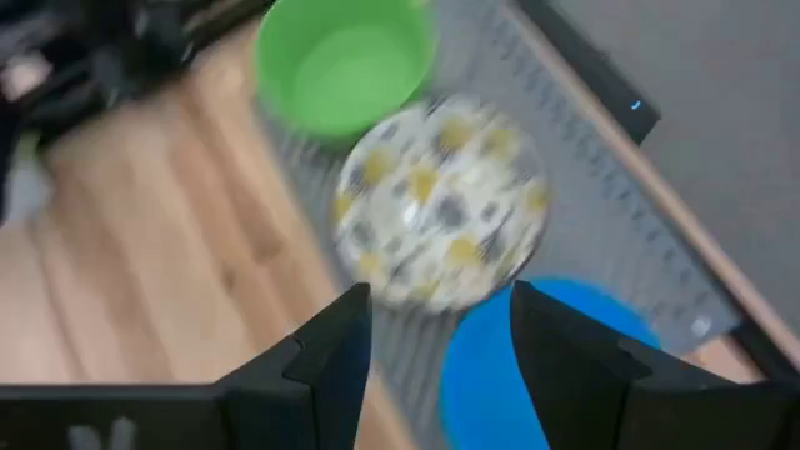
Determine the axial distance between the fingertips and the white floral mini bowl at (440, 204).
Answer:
Roughly 15.7 cm ahead of the tips.
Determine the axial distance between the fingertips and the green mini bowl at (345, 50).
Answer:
Roughly 24.1 cm ahead of the tips.
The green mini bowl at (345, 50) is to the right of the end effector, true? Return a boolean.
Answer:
false
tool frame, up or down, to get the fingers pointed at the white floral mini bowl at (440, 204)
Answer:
Go down.
